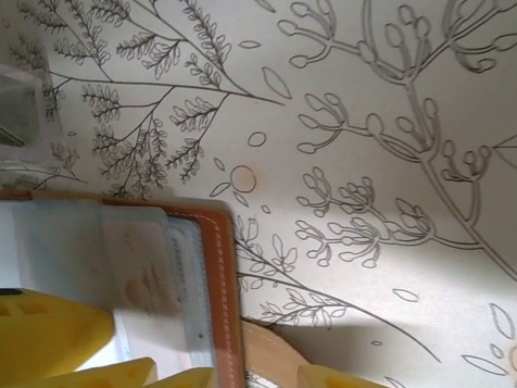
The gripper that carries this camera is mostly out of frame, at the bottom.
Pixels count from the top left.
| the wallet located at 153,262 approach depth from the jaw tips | 6.6 cm |
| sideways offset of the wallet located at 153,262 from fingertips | 3.7 cm to the left |
